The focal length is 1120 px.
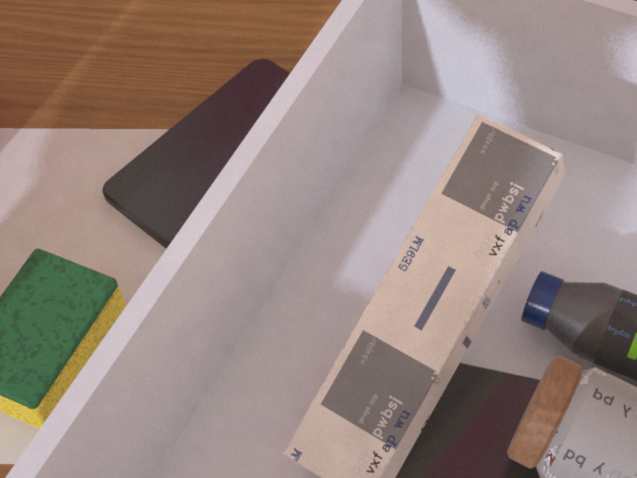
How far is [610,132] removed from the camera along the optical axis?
67.5 cm

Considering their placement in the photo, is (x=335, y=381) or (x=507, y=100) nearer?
(x=335, y=381)

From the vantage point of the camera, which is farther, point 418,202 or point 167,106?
point 167,106

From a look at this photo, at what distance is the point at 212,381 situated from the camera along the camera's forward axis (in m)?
0.618

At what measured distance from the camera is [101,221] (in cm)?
69.0

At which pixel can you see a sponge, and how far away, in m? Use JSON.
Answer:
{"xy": [38, 337], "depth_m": 0.605}

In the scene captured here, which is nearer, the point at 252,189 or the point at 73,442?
the point at 73,442

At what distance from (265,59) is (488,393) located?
0.282 metres

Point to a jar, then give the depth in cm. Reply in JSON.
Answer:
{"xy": [610, 444], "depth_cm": 51.1}

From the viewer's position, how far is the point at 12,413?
611 millimetres

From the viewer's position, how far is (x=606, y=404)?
51.8 cm

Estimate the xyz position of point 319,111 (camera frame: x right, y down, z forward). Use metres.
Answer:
(0.001, -0.070, 0.617)

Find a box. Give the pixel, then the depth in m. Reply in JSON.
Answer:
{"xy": [426, 311], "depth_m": 0.550}

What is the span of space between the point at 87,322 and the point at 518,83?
0.962 ft

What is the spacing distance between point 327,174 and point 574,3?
17.1 centimetres

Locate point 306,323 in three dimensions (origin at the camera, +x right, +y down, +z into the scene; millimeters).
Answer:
(-7, 48, 638)

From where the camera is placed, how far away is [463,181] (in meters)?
0.561

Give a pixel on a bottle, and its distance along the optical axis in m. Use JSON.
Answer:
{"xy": [619, 332], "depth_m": 0.578}

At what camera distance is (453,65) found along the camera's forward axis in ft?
2.285

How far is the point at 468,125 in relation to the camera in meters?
0.712

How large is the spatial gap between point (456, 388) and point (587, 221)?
141 mm
